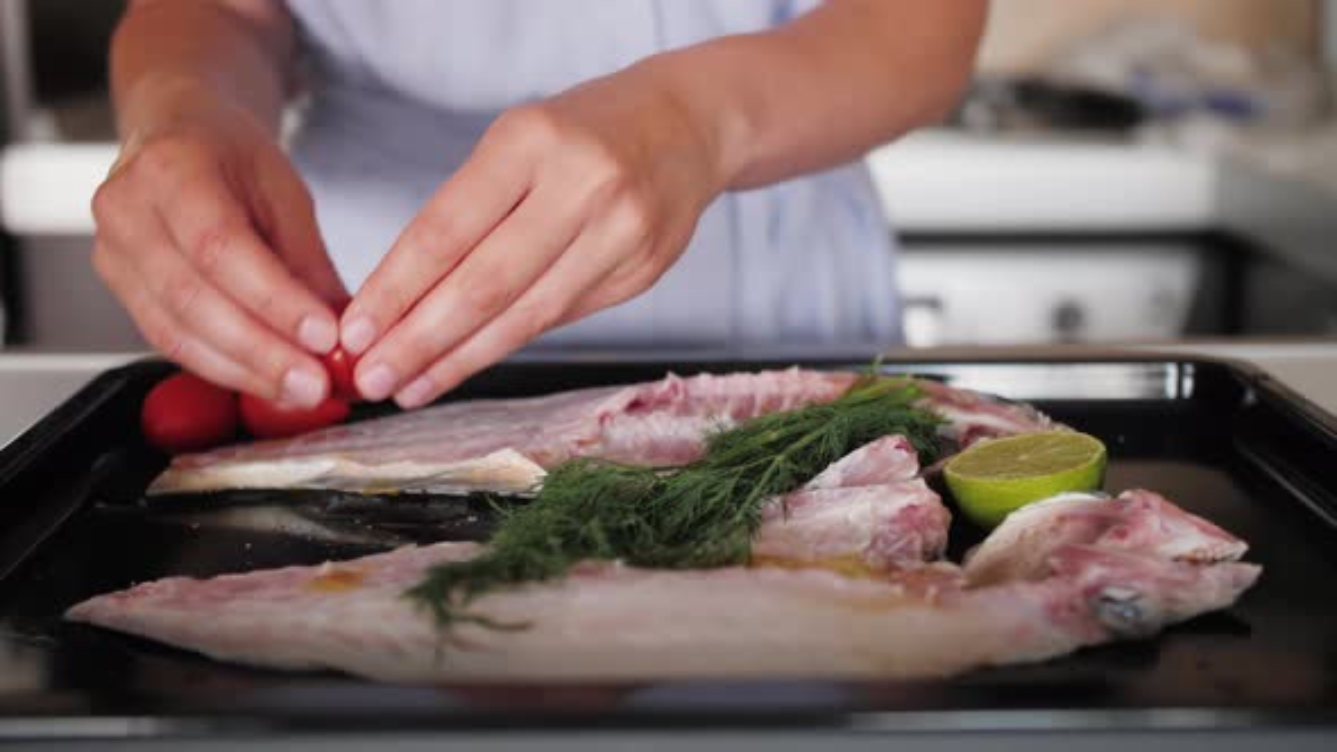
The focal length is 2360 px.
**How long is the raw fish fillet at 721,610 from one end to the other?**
32cm

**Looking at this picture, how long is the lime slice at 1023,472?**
5cm

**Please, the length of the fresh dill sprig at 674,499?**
17cm

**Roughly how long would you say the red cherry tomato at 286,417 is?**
4cm

